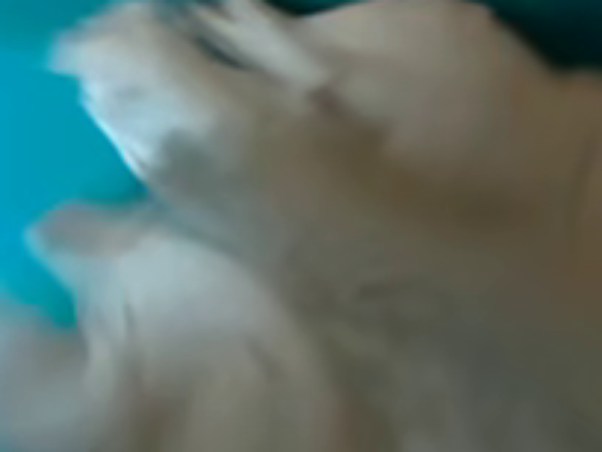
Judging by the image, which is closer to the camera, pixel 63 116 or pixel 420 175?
pixel 420 175

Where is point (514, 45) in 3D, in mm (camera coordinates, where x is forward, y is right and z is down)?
(100, 22, -19)

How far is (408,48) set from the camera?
3.94 inches

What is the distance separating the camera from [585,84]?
9.8 centimetres

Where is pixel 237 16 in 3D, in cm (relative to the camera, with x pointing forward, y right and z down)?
(10.9, -0.6, -2.3)

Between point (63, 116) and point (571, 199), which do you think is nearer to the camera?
point (571, 199)

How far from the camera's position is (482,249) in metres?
0.097

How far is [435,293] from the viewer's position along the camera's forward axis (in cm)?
9.8

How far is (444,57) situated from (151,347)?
0.044 meters

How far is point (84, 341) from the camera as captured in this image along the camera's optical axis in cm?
12.7

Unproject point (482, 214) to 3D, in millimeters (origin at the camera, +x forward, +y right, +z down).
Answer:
(97, 18, -1)

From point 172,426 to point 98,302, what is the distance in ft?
0.064

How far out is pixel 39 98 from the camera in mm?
131

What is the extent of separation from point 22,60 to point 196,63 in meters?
0.030

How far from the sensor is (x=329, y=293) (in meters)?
0.102

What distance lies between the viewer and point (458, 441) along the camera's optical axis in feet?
0.327

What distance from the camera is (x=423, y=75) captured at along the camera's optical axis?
9.9cm

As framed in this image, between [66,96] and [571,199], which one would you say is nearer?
[571,199]

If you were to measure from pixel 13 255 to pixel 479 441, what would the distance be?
70 mm
